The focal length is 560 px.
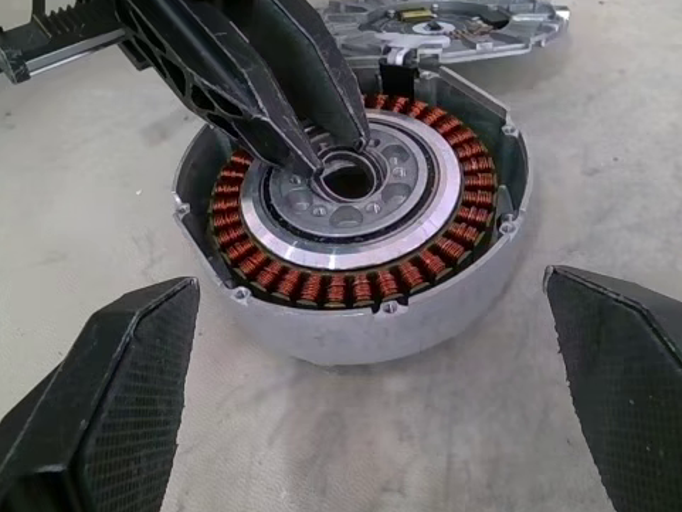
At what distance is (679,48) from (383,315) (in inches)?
6.37

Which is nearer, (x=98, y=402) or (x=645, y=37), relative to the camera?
(x=98, y=402)

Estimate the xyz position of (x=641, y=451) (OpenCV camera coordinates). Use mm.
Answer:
(39, 25, 73)

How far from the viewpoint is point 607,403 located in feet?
0.266

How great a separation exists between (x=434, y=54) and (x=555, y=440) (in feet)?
0.360

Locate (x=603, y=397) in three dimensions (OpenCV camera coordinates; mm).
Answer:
(38, 21, 83)

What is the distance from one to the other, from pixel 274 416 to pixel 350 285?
4.2 cm

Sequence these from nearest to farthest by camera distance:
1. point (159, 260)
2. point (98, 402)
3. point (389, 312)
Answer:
point (98, 402), point (389, 312), point (159, 260)

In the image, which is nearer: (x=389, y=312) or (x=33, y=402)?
(x=33, y=402)

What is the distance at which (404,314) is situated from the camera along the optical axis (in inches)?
4.71

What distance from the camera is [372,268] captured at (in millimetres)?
126

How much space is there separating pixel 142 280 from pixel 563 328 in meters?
0.121

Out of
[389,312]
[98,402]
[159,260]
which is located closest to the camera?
[98,402]

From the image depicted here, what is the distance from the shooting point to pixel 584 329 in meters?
0.089

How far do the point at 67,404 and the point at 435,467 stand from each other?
0.090 m

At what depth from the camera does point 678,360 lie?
0.067 m

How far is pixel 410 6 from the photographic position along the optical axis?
0.204 m

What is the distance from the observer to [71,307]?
0.169 m

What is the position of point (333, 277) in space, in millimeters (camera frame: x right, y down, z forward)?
(-2, 5, 125)

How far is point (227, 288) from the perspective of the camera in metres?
0.128

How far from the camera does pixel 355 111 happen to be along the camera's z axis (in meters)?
0.137

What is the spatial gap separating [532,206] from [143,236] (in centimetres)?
12.1

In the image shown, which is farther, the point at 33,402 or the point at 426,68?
the point at 426,68
